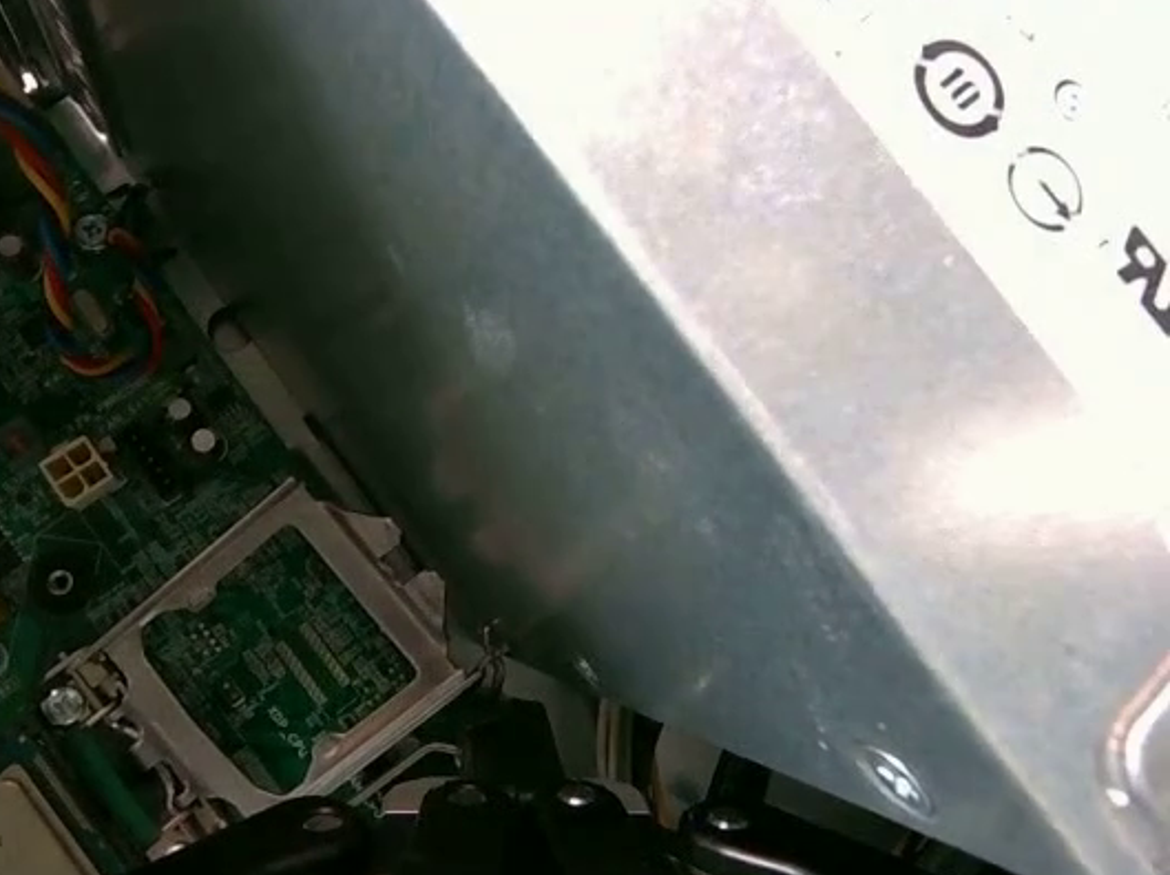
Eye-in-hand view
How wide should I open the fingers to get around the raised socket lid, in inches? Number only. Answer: 2.2
